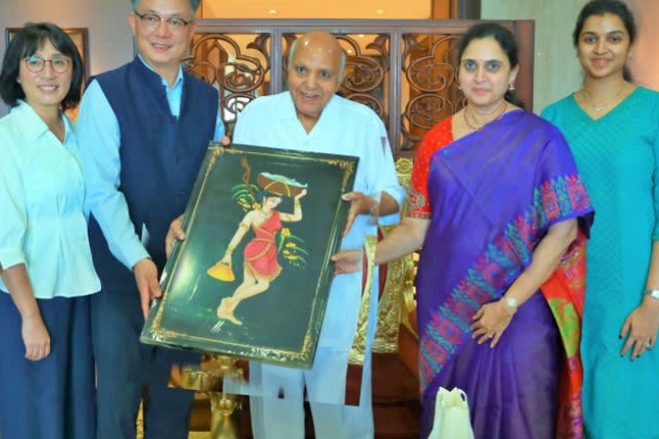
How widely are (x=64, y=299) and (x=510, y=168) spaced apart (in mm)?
1271

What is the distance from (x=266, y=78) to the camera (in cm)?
398

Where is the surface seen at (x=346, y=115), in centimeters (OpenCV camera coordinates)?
(5, -30, 194)

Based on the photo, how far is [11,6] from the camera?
5.27m

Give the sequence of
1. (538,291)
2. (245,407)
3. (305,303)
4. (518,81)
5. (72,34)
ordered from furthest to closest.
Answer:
(72,34) → (518,81) → (245,407) → (538,291) → (305,303)

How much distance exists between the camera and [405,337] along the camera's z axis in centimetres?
279

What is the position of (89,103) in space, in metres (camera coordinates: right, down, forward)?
(-0.66, -0.32, 1.87)

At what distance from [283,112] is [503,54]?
62 centimetres

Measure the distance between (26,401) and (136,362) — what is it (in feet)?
1.00

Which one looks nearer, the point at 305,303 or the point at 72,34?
the point at 305,303

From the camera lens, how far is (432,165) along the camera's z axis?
1911 mm

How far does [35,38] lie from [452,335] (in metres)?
1.40

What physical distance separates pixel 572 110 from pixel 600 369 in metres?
0.78

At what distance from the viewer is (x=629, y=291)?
198 centimetres

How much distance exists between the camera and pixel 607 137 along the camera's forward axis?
77.6 inches

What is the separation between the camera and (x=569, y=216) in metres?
1.77

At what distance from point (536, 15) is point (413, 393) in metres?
1.88

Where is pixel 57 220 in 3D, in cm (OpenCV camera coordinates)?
(-74, 0, 185)

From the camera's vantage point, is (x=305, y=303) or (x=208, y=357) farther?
(x=208, y=357)

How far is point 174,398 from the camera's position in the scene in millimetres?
2043

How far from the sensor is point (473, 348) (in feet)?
6.17

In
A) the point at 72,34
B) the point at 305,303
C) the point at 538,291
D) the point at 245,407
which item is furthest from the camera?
the point at 72,34

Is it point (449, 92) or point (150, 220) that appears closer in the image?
point (150, 220)
